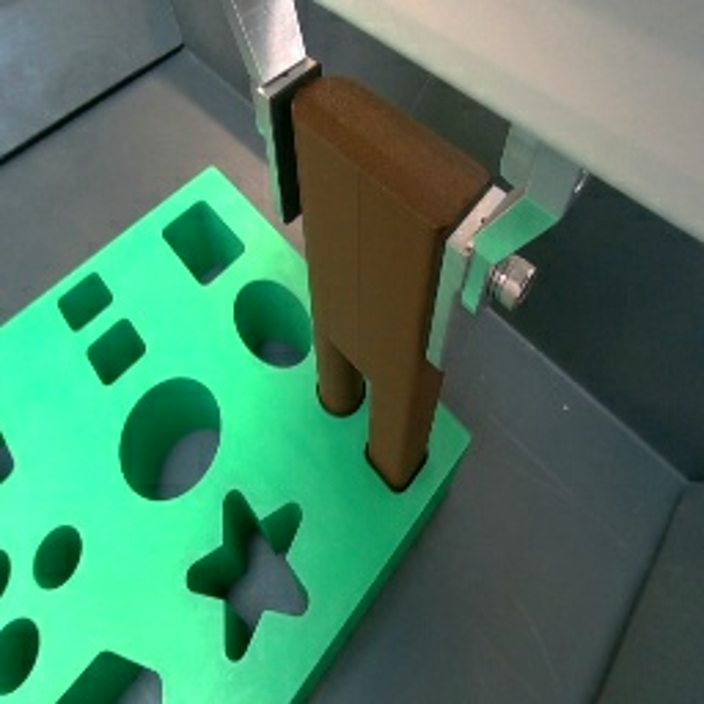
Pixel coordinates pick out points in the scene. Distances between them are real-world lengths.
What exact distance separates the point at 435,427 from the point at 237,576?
0.126 m

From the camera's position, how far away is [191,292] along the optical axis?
0.269 meters

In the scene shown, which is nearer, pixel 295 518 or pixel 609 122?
pixel 609 122

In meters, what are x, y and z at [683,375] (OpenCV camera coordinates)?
(0.197, 0.010, 0.246)

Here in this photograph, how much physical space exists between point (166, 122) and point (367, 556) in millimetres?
369

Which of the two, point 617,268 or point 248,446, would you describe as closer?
point 248,446

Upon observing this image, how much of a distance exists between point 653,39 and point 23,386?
294mm

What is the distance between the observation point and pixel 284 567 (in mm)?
244

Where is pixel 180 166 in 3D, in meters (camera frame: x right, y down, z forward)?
(-0.149, -0.127, 0.389)

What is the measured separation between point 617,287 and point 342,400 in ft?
0.571

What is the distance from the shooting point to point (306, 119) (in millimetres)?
126

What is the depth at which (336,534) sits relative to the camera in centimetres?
20.8

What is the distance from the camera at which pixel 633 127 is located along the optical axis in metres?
0.066

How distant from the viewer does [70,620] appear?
0.630 ft

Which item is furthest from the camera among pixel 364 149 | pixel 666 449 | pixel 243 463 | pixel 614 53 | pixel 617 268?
pixel 666 449

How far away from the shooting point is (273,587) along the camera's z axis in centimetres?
23.9

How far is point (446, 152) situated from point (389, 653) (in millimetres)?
198

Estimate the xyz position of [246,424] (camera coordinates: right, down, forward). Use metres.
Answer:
(-0.053, 0.030, 0.232)

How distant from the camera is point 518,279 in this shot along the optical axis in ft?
0.352

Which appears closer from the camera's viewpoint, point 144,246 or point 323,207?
point 323,207

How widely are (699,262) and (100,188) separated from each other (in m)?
0.435

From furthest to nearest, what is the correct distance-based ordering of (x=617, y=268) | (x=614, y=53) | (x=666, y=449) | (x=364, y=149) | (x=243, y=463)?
(x=666, y=449) → (x=617, y=268) → (x=243, y=463) → (x=364, y=149) → (x=614, y=53)

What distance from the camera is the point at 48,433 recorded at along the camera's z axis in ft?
0.754
